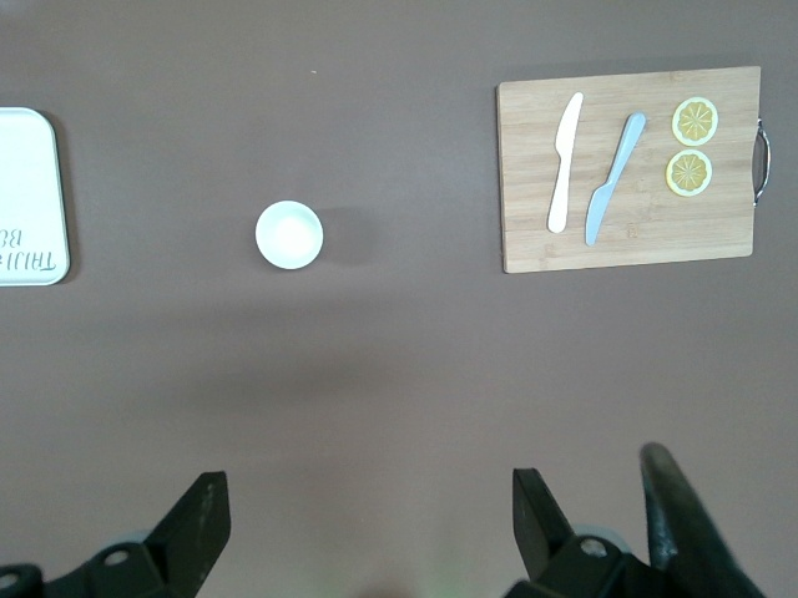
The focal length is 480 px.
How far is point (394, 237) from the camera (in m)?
0.633
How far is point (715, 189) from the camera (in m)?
0.623
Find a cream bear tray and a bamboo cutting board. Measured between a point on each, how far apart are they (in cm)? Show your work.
Cream bear tray: at (25, 188), depth ~ 61.1 cm
Bamboo cutting board: at (631, 170), depth ~ 61.5 cm
Offset across the image ~ 77.6 cm
Depth offset = 61.5 - 61.1 = 0.4 cm
Distance = sqrt(offset across the image**2 + depth offset**2) = sqrt(77.6**2 + 0.4**2) = 77.6 cm
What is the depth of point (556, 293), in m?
0.648
